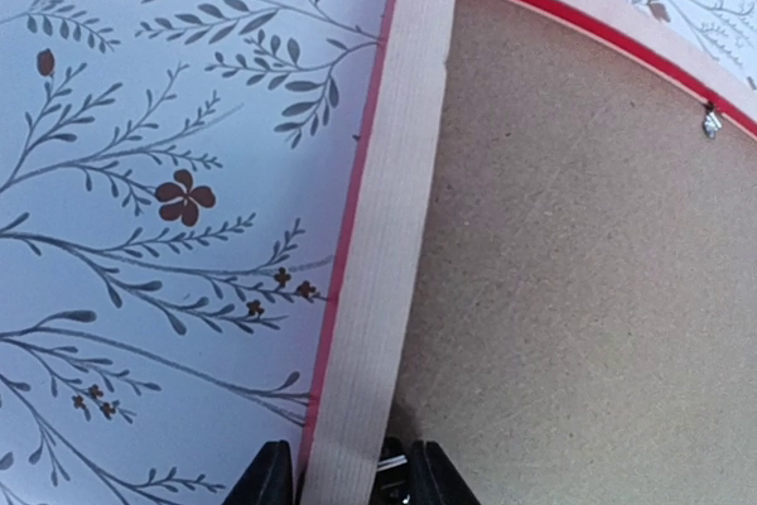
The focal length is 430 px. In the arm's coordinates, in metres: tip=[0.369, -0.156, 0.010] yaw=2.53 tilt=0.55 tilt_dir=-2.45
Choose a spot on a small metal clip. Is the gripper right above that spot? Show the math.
Small metal clip: at (713, 123)
Spot straight below the gripper: (351, 460)
Gap right in the image ≈ 0.148 m
Gap up in the image ≈ 0.101 m
Image right, in the arm's axes = (cos(yaw), sin(yaw)) = (cos(2.53), sin(2.53)) = (-0.819, 0.574)
Image up, in the arm's axes = (-sin(yaw), cos(yaw)) = (-0.574, -0.819)
Move = gap right × image right + gap up × image up = 0.148 × (-0.819, 0.574) + 0.101 × (-0.574, -0.819) = (-0.179, 0.002) m
New position = tip + move = (0.369, -0.156) + (-0.179, 0.002) = (0.190, -0.154) m
Length of the move = √((-0.179)² + 0.002²) = 0.179 m
Lined up (within 0.02 m)? 0.179 ≥ 0.02, so no
